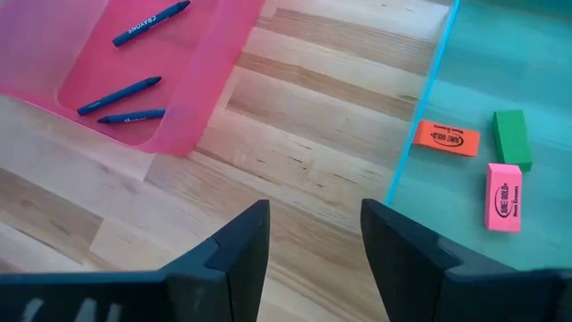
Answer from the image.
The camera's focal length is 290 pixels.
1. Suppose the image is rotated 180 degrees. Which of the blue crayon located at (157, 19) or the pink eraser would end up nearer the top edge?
the pink eraser
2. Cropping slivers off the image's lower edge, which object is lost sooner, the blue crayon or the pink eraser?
the pink eraser
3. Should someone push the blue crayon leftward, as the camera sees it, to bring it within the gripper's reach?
no
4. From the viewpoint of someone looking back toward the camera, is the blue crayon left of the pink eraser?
no
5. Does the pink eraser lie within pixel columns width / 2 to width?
yes
